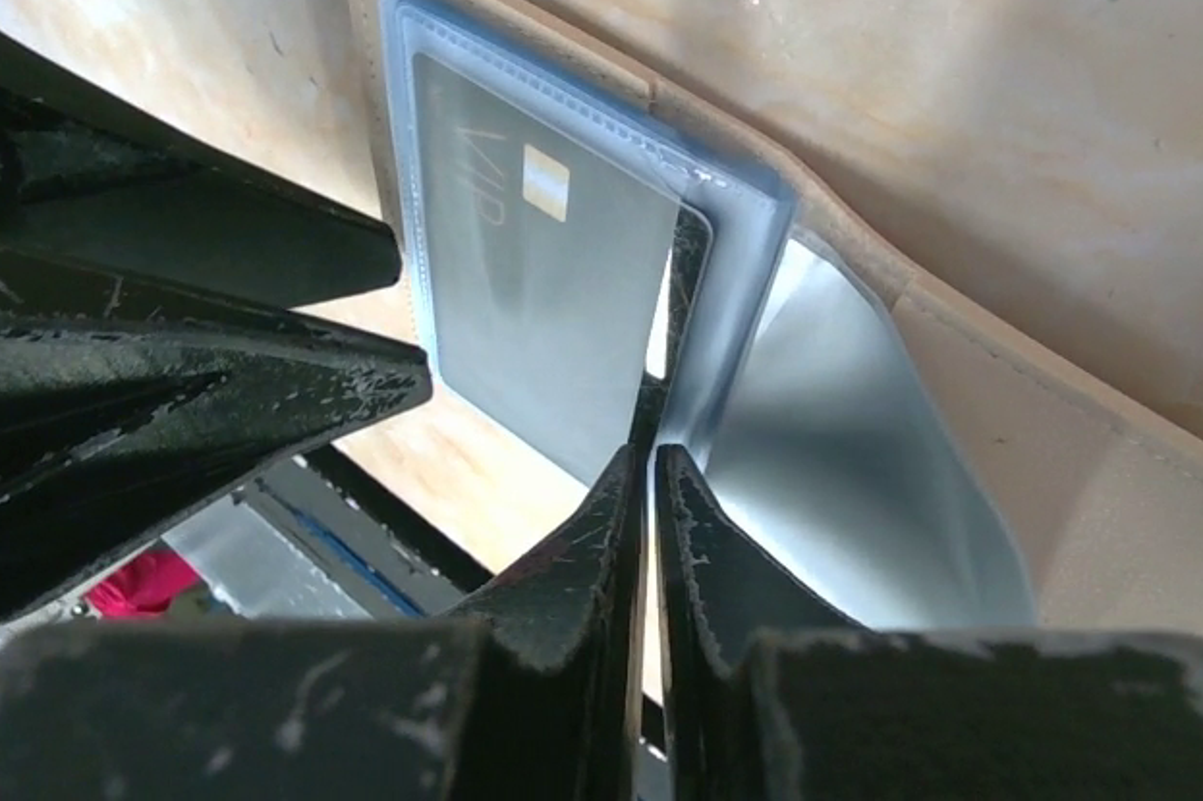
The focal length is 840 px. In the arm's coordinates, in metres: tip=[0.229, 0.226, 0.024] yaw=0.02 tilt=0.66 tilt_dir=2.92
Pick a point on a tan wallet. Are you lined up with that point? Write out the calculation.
Tan wallet: pixel (1171, 545)
Going straight down, the gripper lands at: (690, 420)
Error right in the picture: about 0.075 m
Error up in the picture: about 0.030 m, after correcting for the viewing angle (in raw pixels, the point is below the landing spot)
Picture right, in the arm's axes = (cos(yaw), sin(yaw)) = (cos(0.02), sin(0.02)) = (1.000, 0.020)
Picture up, in the arm's axes = (-sin(yaw), cos(yaw)) = (-0.020, 1.000)
Move = error right * picture right + error up * picture up = 0.075 * (1.000, 0.020) + 0.030 * (-0.020, 1.000) = (0.074, 0.032) m
Target = tip + move = (0.229, 0.226) + (0.074, 0.032) = (0.303, 0.258) m
Length of the move = sqrt(0.074^2 + 0.032^2) = 0.081 m
Lined up (within 0.02 m)? 0.081 >= 0.02, so no
